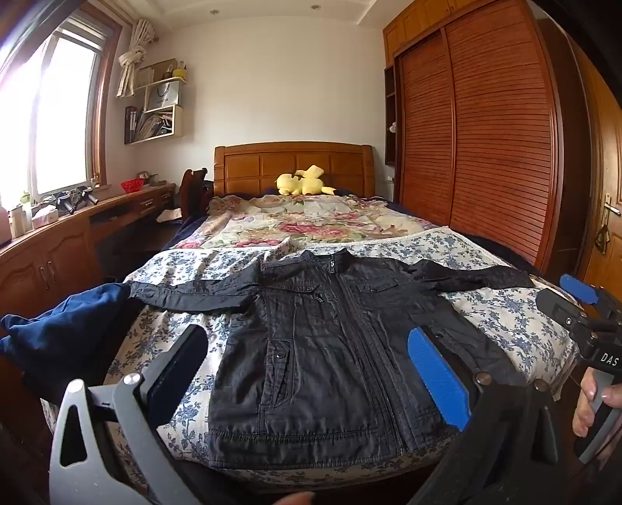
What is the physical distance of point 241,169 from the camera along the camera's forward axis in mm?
1921

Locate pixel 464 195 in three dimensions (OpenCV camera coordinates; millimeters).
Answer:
(845, -343, 1067)

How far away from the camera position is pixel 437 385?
0.08 meters

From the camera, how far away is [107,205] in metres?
0.98

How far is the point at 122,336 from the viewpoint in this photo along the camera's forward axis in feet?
1.24

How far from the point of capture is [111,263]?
1.12m

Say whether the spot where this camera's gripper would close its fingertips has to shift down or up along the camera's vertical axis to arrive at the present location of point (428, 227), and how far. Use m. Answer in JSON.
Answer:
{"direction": "up", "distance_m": 0.183}

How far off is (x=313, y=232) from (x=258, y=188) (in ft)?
3.32

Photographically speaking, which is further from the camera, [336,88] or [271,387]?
[336,88]

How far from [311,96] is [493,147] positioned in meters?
1.66

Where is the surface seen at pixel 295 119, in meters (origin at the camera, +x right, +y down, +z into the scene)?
(-0.127, -1.265, 1.906)

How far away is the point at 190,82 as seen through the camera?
5.183 feet

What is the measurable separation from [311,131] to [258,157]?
548 mm

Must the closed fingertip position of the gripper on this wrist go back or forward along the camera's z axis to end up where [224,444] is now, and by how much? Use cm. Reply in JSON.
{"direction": "forward", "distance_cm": 7.7}

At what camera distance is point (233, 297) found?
21.61 inches

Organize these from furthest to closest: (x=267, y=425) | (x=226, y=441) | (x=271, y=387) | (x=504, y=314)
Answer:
(x=504, y=314) → (x=271, y=387) → (x=267, y=425) → (x=226, y=441)

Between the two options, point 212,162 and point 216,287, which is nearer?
point 216,287

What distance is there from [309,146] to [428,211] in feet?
3.85

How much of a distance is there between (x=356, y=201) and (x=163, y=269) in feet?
4.80

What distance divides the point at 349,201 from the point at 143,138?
6.262 ft

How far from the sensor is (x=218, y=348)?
0.42 meters

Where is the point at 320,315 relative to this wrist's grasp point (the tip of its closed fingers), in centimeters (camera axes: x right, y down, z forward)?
(2.6, 9.3, 40.0)

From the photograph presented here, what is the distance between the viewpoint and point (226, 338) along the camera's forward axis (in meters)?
0.46

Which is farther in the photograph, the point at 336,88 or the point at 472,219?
the point at 336,88

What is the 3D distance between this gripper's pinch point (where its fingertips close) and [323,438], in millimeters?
218

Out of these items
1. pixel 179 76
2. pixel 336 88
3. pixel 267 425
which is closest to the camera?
pixel 267 425

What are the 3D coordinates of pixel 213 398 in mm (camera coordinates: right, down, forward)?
(-132, 194, 270)
